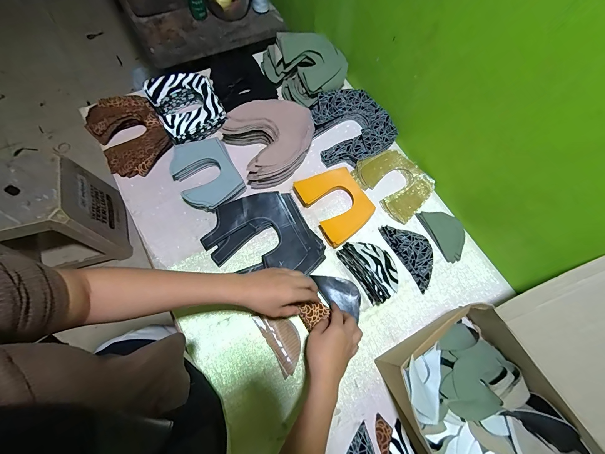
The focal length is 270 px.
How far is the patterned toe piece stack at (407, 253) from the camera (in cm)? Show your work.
Edge pixels: (379, 227), (424, 292)
Real size ≈ 16.4 cm
Apparent size = √((424 - 379)² + (292 - 227)²) = 79 px
Depth = focal length · real size / apparent size = 270 · 16.4 / 79 = 56.1 cm
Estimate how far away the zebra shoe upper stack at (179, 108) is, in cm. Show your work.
Edge pixels: (170, 74), (204, 139)
Real size ≈ 16.4 cm
Apparent size = √((204 - 170)² + (139 - 74)²) = 73 px
Depth = focal length · real size / apparent size = 270 · 16.4 / 73 = 60.7 cm
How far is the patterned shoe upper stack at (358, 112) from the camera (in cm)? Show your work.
Edge pixels: (314, 129), (397, 129)
Real size ≈ 19.4 cm
Apparent size = 397 - 314 = 83 px
Depth = focal length · real size / apparent size = 270 · 19.4 / 83 = 63.1 cm
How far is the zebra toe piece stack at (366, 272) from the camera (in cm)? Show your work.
Edge pixels: (346, 242), (388, 299)
Real size ≈ 13.3 cm
Apparent size = √((388 - 346)² + (299 - 242)²) = 71 px
Depth = focal length · real size / apparent size = 270 · 13.3 / 71 = 50.6 cm
